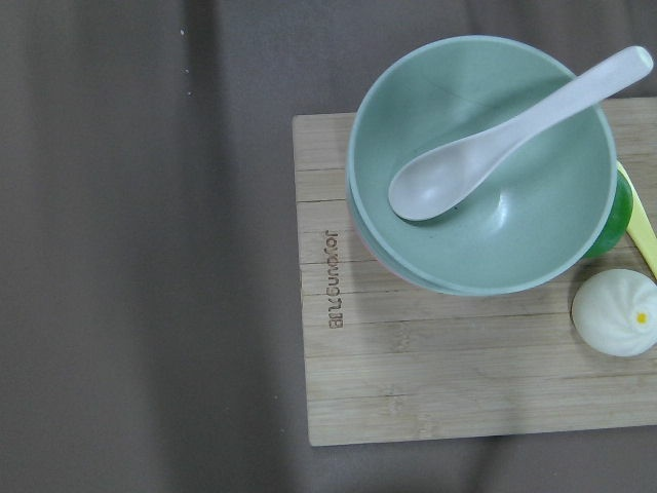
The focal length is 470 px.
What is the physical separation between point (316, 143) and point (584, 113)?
17.4cm

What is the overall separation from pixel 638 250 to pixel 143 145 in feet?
1.226

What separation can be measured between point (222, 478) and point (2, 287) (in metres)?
0.216

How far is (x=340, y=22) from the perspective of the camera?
35.9 centimetres

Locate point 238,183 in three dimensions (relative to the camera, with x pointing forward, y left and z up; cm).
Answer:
(35.4, 6.8, 4.6)

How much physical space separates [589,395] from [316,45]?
32.9 cm

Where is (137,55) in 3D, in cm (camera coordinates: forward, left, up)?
(35.7, 14.5, 14.2)

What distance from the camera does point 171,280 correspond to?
0.352m

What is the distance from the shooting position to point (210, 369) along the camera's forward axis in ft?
1.148

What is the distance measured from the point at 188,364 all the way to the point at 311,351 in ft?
0.301

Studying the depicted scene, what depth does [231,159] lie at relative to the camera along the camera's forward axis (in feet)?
1.165

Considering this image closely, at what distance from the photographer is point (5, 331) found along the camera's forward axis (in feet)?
1.151

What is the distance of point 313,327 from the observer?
34.4cm

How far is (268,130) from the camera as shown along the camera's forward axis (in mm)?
356

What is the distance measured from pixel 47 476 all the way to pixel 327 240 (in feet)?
0.883

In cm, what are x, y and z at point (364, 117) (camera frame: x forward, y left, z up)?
(24.9, -1.8, 6.7)

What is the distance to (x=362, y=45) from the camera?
0.359 meters

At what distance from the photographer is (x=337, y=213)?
0.345 metres
